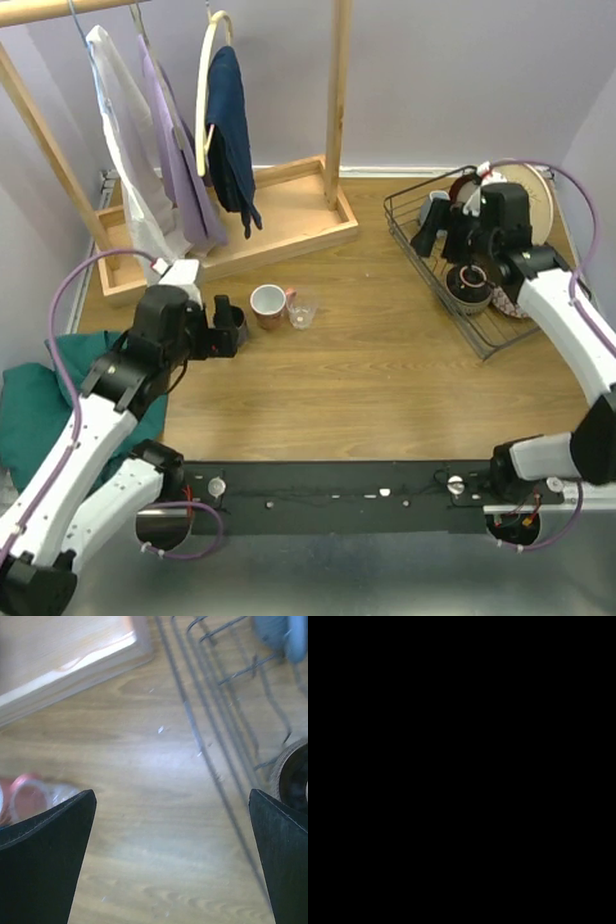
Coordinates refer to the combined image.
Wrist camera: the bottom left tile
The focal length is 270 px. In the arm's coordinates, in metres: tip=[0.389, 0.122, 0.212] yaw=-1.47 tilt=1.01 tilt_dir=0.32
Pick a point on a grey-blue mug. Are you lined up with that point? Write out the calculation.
Grey-blue mug: pixel (279, 624)
Where the gripper would land, going straight down: (229, 791)
Error right in the picture ≈ 0.066 m
Error up in the picture ≈ 0.161 m
Picture right, in the arm's axes = (cos(yaw), sin(yaw)) = (cos(-1.47), sin(-1.47)) = (0.101, -0.995)
Picture up, in the arm's axes = (-sin(yaw), cos(yaw)) = (0.995, 0.101)
Move = error right * picture right + error up * picture up = 0.066 * (0.101, -0.995) + 0.161 * (0.995, 0.101) = (0.167, -0.049) m
Goal = tip + move = (0.389, 0.122) + (0.167, -0.049) = (0.556, 0.073) m
Distance to move = sqrt(0.167^2 + (-0.049)^2) = 0.174 m
Lined up (within 0.02 m)? 0.174 >= 0.02, so no
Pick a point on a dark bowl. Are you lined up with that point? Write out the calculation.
Dark bowl: pixel (303, 781)
Where the gripper would land, going straight down: (229, 791)
Error right in the picture ≈ 0.078 m
Error up in the picture ≈ 0.009 m
Picture right, in the arm's axes = (cos(yaw), sin(yaw)) = (cos(-1.47), sin(-1.47)) = (0.101, -0.995)
Picture up, in the arm's axes = (-sin(yaw), cos(yaw)) = (0.995, 0.101)
Move = error right * picture right + error up * picture up = 0.078 * (0.101, -0.995) + 0.009 * (0.995, 0.101) = (0.017, -0.077) m
Goal = tip + move = (0.389, 0.122) + (0.017, -0.077) = (0.406, 0.045) m
Distance to move = sqrt(0.017^2 + (-0.077)^2) = 0.079 m
Lined up (within 0.02 m)? 0.079 >= 0.02, so no
